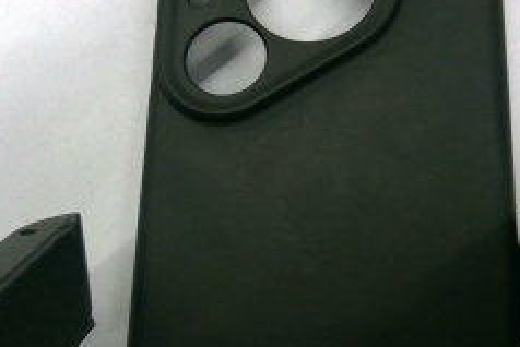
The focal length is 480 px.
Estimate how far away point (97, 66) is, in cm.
11.8
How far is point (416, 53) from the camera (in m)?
0.104
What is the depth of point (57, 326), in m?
0.077
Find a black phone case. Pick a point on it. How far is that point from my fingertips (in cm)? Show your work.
Where the fingertips would meet: at (302, 230), depth ≈ 11.4 cm
Black phone case: at (324, 345), depth ≈ 8.6 cm
Forward = object depth − fingertip depth = 8.6 − 11.4 = -2.8 cm
Right of the fingertips ≈ 0.2 cm
Down from the fingertips ≈ 1.9 cm
Straight-line distance = √(forward² + right² + down²) = √((-2.8)² + 0.2² + 1.9²) = 3.4 cm
